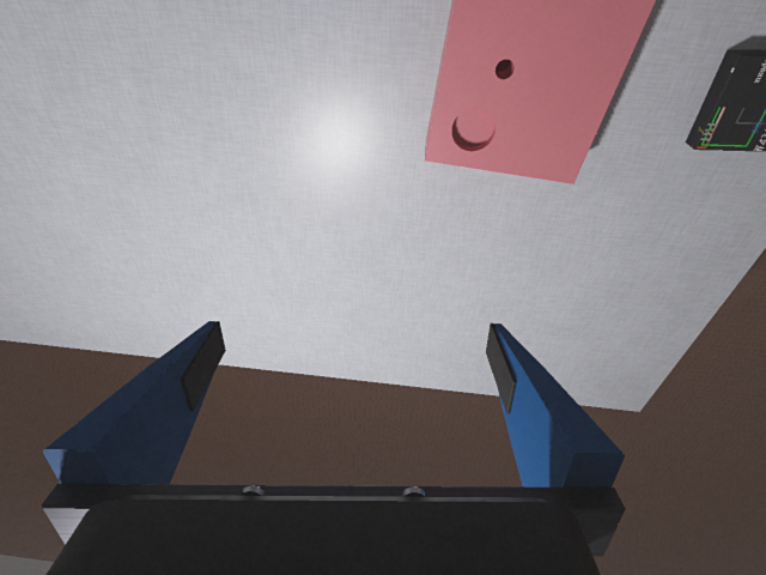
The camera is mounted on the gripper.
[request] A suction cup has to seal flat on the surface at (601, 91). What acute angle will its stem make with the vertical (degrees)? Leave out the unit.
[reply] 0
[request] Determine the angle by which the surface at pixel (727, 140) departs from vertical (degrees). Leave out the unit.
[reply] 90
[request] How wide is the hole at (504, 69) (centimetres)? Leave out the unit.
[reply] 1.4
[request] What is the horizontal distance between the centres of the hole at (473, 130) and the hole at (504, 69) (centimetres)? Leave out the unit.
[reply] 4.7
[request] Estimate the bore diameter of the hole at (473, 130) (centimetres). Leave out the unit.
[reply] 3.5
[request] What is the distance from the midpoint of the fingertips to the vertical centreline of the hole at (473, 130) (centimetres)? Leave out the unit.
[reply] 6.0
